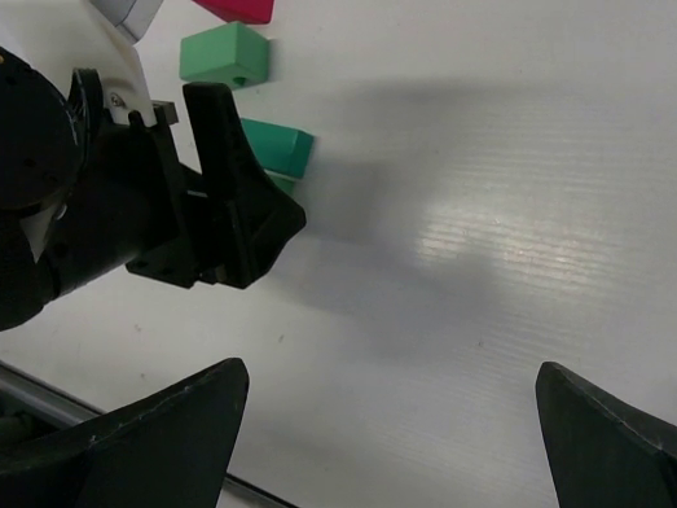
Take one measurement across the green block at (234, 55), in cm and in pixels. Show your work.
Physical span ≈ 6.5 cm
Endpoints: (180, 55), (269, 55)
Apparent span = 269 − 180 = 89 px
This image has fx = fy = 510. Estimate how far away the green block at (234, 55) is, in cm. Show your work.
Distance = focal length × physical span ÷ apparent span = 510 × 6.5 ÷ 89 = 37.2 cm
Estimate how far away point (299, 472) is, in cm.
34.2
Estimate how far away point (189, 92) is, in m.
0.22
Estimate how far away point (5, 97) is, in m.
0.13
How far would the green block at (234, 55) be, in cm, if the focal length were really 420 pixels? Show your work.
Distance = focal length × physical span ÷ apparent span = 420 × 6.5 ÷ 89 = 30.7 cm
